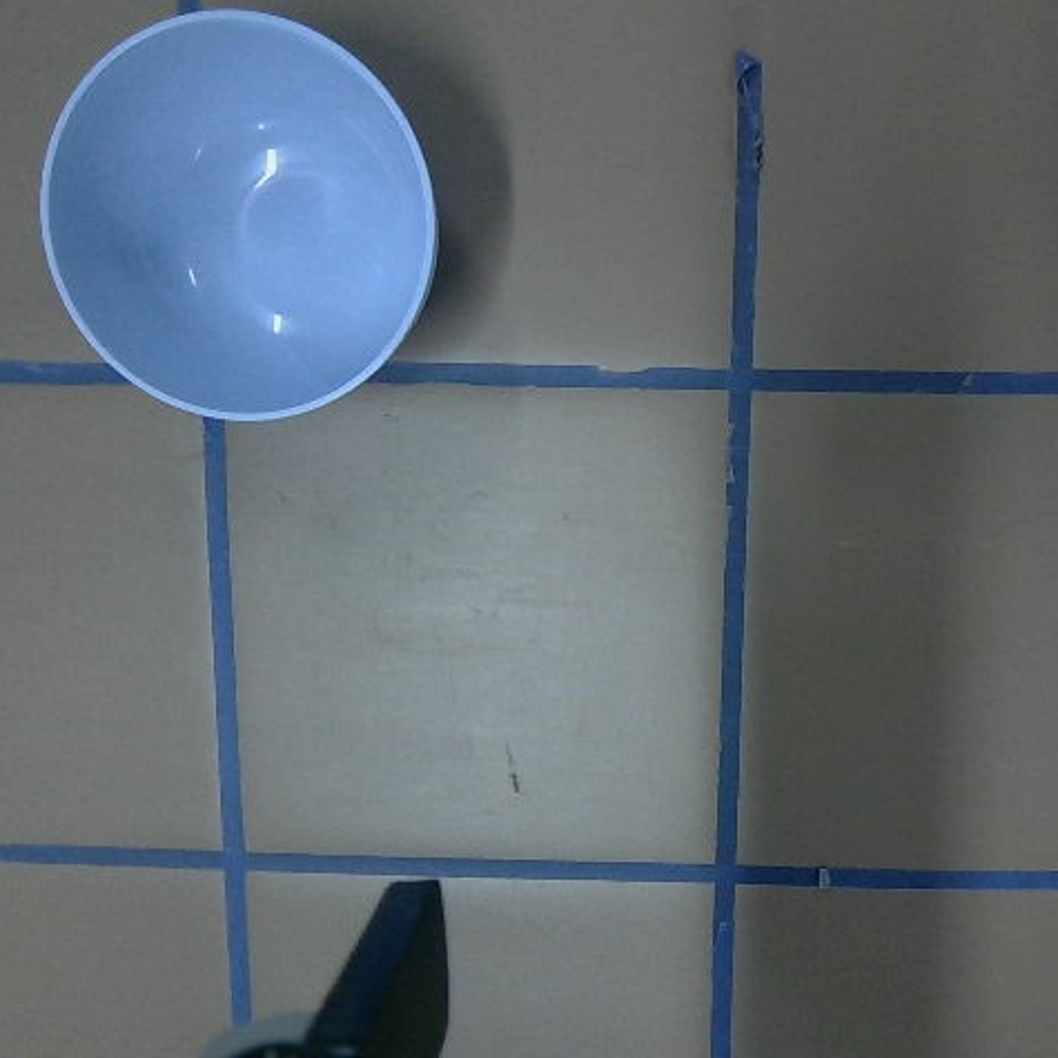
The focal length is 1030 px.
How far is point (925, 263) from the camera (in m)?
0.457
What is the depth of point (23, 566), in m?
0.486
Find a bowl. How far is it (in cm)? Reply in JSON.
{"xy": [243, 221], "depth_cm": 44.8}
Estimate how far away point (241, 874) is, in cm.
51.0
